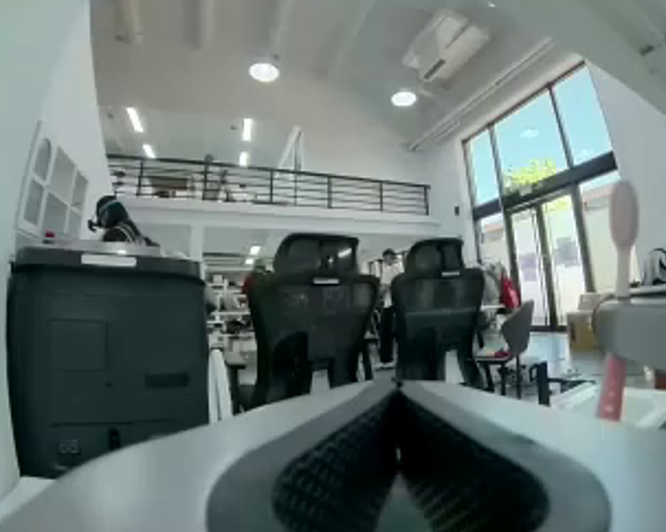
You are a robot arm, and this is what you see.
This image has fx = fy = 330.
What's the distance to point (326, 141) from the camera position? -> 6.41 m
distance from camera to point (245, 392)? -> 1.45 m
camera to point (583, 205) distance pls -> 4.18 m
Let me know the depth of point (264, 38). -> 5.24 m
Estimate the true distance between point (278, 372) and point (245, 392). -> 0.27 m
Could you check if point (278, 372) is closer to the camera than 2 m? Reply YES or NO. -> YES
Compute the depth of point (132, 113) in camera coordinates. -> 5.41 m
